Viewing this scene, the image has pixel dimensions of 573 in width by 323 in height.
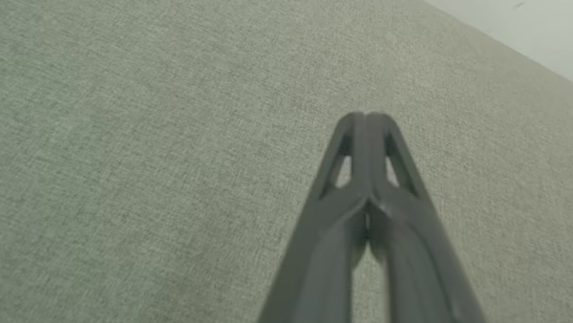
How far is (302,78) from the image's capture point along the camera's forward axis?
0.853 feet

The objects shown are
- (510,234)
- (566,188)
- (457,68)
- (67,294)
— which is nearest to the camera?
(67,294)

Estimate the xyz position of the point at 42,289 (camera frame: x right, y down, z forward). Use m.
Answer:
(-0.079, 0.041, 0.164)

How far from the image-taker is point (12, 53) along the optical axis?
21.0 cm

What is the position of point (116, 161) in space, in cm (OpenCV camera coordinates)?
(-6.7, -0.1, 19.6)

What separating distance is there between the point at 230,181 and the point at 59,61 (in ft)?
0.31

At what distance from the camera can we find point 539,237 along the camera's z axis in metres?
0.25

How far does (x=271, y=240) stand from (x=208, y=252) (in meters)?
0.03

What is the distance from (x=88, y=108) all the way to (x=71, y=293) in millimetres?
78

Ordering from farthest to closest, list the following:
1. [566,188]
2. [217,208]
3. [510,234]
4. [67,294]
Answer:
[566,188] → [510,234] → [217,208] → [67,294]

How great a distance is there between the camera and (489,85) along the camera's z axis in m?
0.34

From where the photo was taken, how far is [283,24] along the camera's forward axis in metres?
0.29

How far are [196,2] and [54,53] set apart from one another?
0.09 m

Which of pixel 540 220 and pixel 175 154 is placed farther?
pixel 540 220

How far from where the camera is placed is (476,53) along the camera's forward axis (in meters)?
0.38

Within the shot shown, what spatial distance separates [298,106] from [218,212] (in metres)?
0.08

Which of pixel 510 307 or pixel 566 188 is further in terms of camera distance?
pixel 566 188

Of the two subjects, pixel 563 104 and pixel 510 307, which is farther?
pixel 563 104

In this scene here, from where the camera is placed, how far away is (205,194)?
0.20m

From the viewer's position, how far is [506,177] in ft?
0.89

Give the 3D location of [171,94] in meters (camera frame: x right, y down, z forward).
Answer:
(-0.053, -0.032, 0.223)

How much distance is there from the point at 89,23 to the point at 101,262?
4.86 inches

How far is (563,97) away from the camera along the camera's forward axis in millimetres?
401
